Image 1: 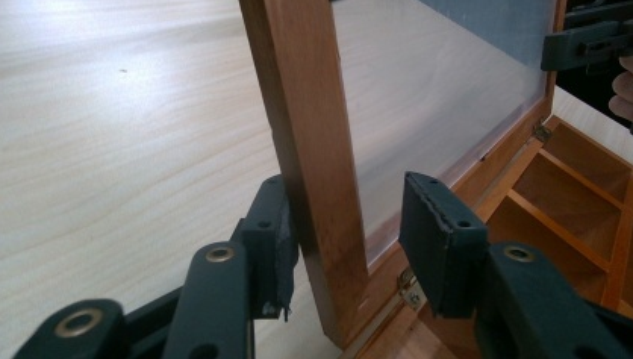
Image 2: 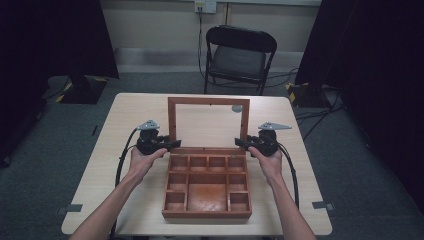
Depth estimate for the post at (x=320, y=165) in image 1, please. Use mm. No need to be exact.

About 77 millimeters

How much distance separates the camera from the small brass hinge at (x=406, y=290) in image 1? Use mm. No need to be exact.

About 103 millimeters

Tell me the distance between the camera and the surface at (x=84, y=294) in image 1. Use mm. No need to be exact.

About 137 millimeters

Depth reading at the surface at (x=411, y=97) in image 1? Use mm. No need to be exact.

About 115 millimeters

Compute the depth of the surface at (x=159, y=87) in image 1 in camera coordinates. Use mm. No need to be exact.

About 231 millimeters

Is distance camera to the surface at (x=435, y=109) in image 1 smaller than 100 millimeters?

No

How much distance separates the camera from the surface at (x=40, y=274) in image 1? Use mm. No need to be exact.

About 138 millimeters

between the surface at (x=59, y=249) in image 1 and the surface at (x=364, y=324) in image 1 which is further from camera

The surface at (x=59, y=249) in image 1

